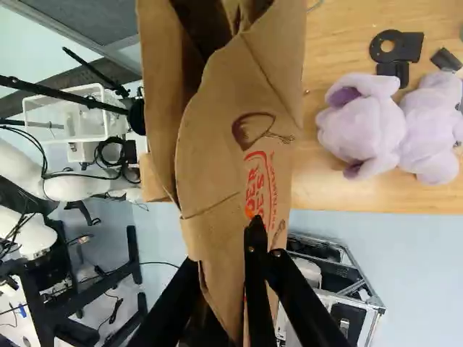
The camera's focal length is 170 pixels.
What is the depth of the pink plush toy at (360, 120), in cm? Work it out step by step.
True span ≈ 18.9 cm
Edge pixels: (354, 73), (368, 177)
Apparent span = sqrt((368 - 354)^2 + (177 - 73)^2) = 105 px
Distance = focal length * true span / apparent span = 170 * 18.9 / 105 = 30.6 cm
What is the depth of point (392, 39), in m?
0.39
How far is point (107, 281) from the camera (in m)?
1.41
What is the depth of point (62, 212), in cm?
196.8
